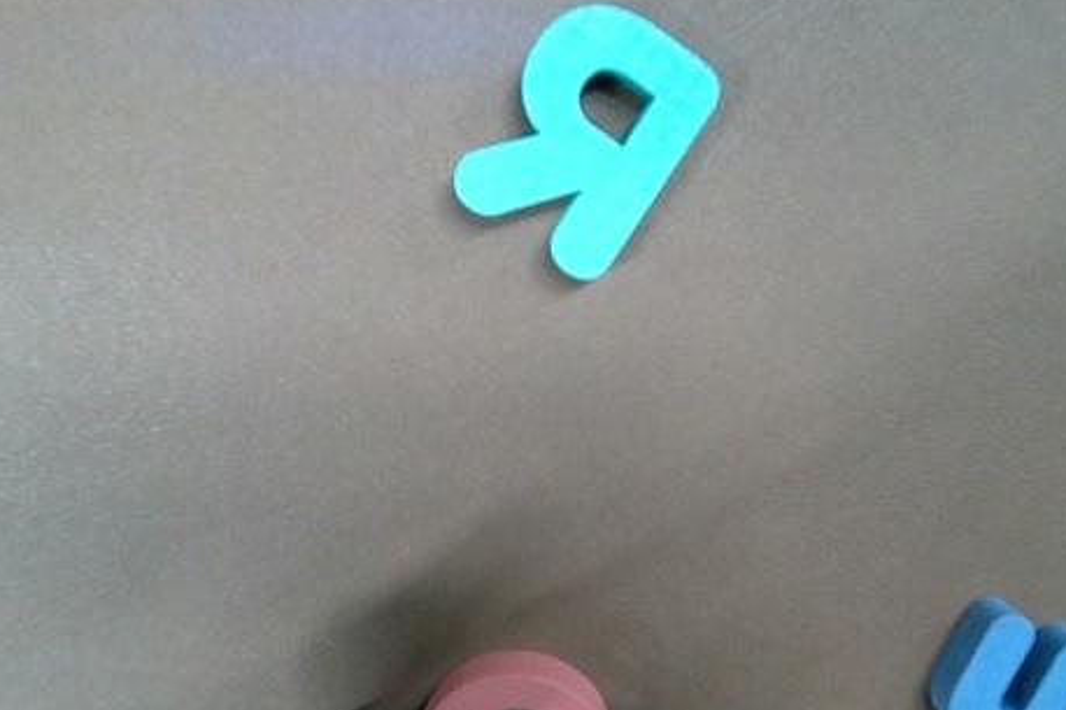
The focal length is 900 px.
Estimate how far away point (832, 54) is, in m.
0.130
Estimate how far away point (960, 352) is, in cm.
14.2
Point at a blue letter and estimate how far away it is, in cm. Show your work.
Location: (613, 175)
Edge pixels: (541, 204), (657, 29)
Size in pixels = √((657 - 541)² + (204 - 29)²) = 210 px
Actual size ≈ 2.8 cm
Distance from the camera = focal length · actual size / size in pixels = 900 · 2.8 / 210 = 12.0 cm
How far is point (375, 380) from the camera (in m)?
0.139
